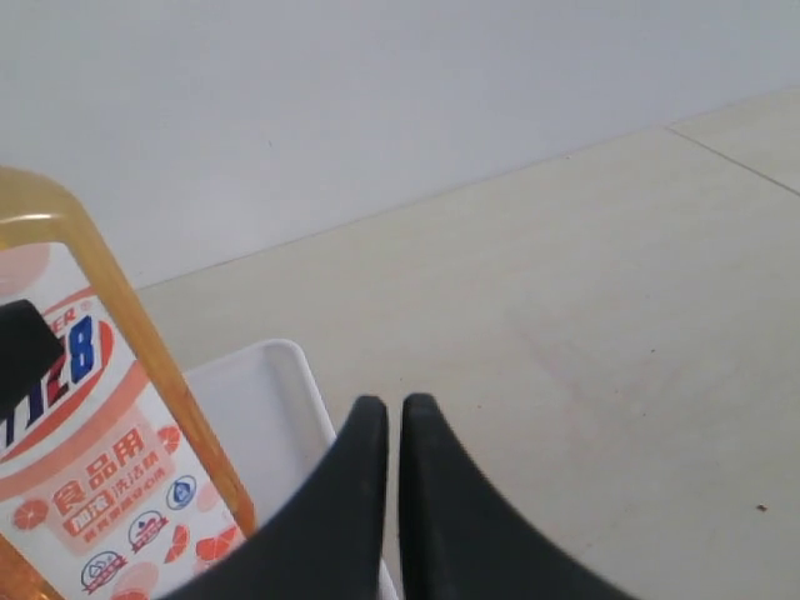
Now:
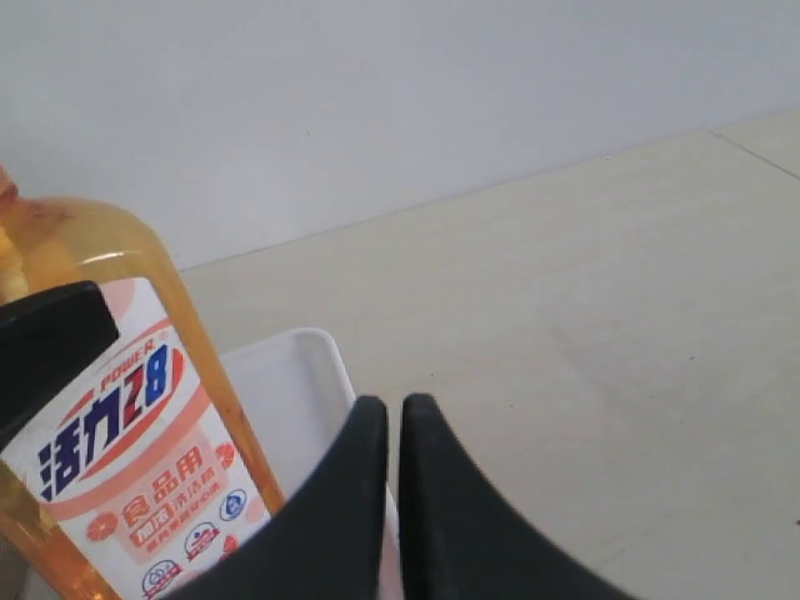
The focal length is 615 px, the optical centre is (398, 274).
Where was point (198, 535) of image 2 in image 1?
[143, 525]
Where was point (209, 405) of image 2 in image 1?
[147, 383]
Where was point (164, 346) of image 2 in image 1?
[88, 318]
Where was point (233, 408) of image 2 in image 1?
[175, 388]
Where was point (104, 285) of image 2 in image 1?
[12, 250]
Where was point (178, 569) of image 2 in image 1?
[122, 561]
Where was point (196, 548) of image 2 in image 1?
[142, 538]
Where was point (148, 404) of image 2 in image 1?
[75, 381]
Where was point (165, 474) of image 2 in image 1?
[101, 458]
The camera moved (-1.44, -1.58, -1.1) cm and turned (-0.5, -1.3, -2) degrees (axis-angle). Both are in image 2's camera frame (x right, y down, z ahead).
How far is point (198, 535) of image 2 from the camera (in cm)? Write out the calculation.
In image 1: (143, 525)
Lens distortion: small
Without the rotation = (143, 525) rotated by (0.5, 1.3, 2) degrees = (152, 508)
Parallax in x = 152 − 198 = -46 px
Pixels from centre = 152 − 398 = -246 px
Depth = (focal length × move right − pixels from centre × move ahead) ÷ parallax = (615 × (-1.44) − (-246) × (-1.1)) ÷ (-46) = (-885.6 − 270.6) ÷ (-46) = -1156.2 ÷ (-46) = 25.1 cm
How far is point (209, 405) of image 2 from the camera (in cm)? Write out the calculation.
In image 1: (147, 383)
Lens distortion: small
Without the rotation = (147, 383) rotated by (0.5, 1.3, 2) degrees = (160, 368)
Parallax in x = 160 − 209 = -49 px
Pixels from centre = 160 − 398 = -238 px
Depth = (focal length × move right − pixels from centre × move ahead) ÷ parallax = (615 × (-1.44) − (-238) × (-1.1)) ÷ (-49) = (-885.6 − 261.8) ÷ (-49) = -1147.4 ÷ (-49) = 23.4 cm
